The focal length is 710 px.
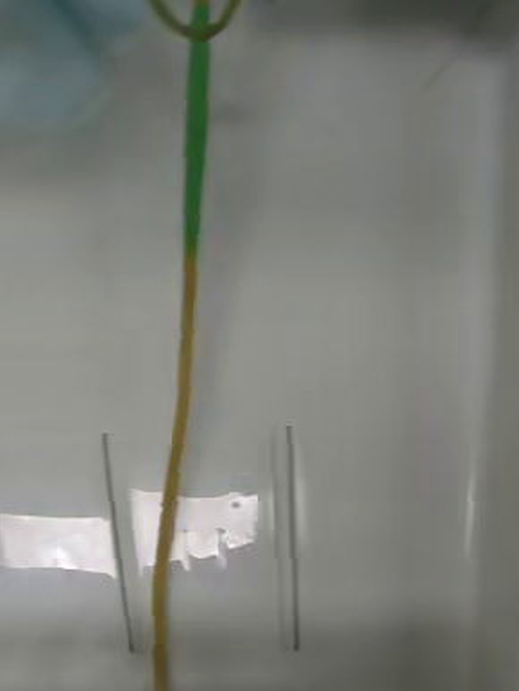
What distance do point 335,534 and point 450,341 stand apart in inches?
2.50

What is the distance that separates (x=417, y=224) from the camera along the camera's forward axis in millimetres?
181

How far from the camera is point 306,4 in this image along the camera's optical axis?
167 mm

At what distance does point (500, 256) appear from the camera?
0.180 metres

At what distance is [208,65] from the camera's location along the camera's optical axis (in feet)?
0.557

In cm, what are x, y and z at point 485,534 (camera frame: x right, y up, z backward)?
(6.3, -5.3, -20.1)

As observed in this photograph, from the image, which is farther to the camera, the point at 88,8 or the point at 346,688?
the point at 346,688

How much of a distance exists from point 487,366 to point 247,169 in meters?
0.080

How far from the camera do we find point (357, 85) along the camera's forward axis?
0.172 m

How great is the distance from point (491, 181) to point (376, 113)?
0.033m

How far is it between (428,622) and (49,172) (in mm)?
167

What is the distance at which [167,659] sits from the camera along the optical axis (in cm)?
21.2

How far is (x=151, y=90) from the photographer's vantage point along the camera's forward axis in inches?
6.72

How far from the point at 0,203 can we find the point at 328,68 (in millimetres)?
87

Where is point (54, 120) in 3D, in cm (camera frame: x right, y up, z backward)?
(-5.0, 5.5, -17.2)

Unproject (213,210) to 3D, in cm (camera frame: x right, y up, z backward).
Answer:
(-1.2, 3.4, -17.9)

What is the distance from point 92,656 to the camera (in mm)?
211

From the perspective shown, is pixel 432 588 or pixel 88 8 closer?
pixel 88 8

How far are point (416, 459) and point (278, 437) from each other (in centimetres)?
3.9

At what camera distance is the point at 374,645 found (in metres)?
0.211
